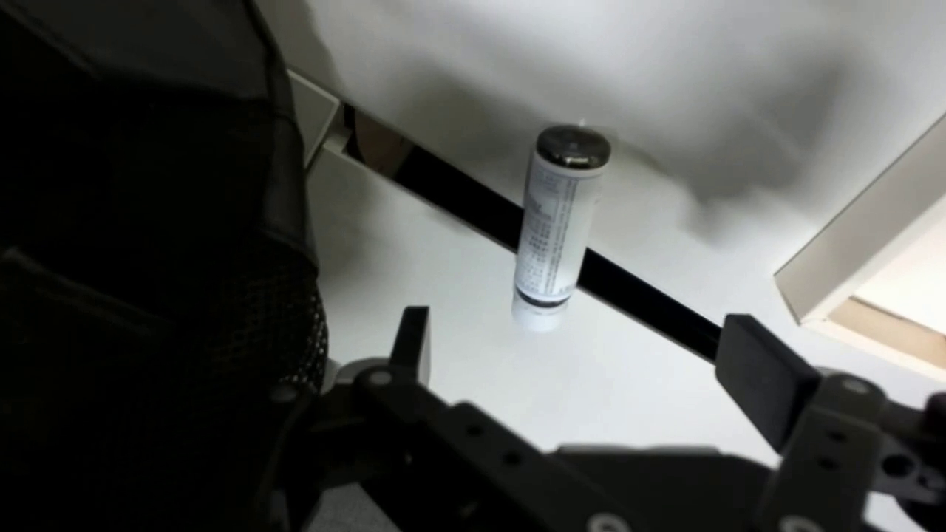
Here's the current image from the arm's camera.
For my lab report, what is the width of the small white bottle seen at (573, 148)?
My estimate is 0.9 inches.
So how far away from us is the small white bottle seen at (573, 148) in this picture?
Around 6.8 inches.
